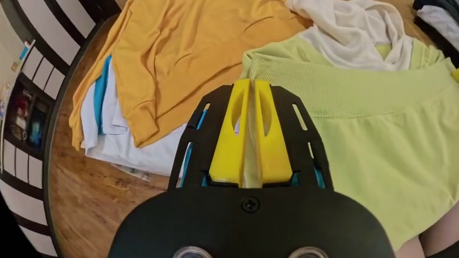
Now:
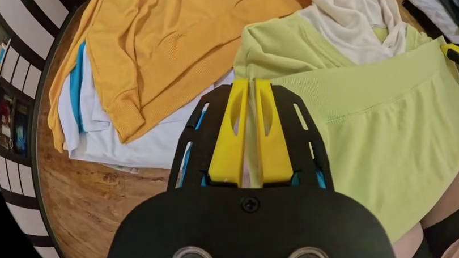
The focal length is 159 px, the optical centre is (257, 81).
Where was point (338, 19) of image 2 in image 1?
[339, 39]
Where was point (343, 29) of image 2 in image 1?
[343, 49]
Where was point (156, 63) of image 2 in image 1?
[172, 80]
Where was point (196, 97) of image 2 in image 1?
hidden
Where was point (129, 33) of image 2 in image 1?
[151, 52]
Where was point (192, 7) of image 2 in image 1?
[206, 32]
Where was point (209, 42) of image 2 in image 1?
[219, 65]
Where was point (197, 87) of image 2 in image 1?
hidden
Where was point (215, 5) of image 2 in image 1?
[226, 31]
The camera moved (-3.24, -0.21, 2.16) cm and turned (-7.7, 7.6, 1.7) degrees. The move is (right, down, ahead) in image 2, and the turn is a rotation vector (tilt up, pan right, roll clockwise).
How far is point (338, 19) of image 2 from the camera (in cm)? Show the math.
Match in image 1: (339, 39)
Lens distortion: too large to triangulate
Estimated depth: about 29.1 cm
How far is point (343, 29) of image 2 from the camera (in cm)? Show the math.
Match in image 1: (343, 49)
Lens distortion: too large to triangulate
Estimated depth: about 28.5 cm
